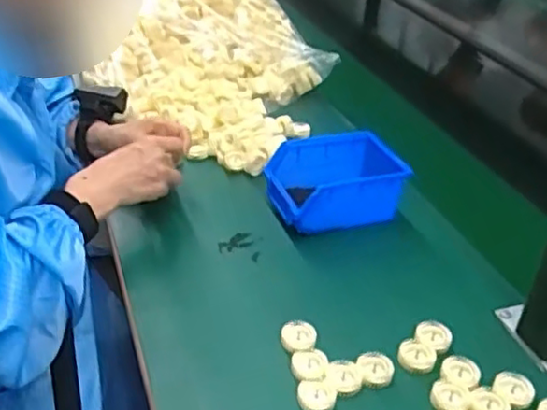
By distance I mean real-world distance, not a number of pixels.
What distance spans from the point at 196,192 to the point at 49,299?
0.861 feet

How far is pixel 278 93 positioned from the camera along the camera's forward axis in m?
1.034

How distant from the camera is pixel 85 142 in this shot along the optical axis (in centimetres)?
86.1

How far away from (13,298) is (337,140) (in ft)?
1.403

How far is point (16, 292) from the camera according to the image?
0.572 metres

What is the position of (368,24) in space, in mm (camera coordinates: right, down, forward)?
(378, -719, 2653)

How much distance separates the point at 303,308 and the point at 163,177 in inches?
8.18

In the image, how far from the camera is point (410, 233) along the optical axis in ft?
2.586

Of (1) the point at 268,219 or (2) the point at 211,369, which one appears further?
(1) the point at 268,219

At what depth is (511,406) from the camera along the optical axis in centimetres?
57.5

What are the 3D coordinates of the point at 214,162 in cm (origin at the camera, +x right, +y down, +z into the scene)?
(-8.0, -5.9, 89.3)

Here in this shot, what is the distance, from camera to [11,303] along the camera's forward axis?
56.7 cm

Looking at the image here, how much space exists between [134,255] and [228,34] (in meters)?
0.498

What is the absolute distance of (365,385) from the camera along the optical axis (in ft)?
1.901

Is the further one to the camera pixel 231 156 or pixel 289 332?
pixel 231 156

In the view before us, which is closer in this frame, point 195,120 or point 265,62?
point 195,120

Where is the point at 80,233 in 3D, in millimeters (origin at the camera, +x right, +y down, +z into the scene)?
(-192, 28, 644)

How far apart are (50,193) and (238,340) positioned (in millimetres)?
240

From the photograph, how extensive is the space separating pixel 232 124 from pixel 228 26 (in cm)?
27.4

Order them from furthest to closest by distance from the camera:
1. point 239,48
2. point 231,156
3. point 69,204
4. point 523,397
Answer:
point 239,48
point 231,156
point 69,204
point 523,397

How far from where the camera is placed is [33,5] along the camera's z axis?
1.152 metres

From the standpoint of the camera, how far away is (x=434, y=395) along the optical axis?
1.892ft

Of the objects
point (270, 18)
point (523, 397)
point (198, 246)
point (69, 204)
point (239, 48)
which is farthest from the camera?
point (270, 18)
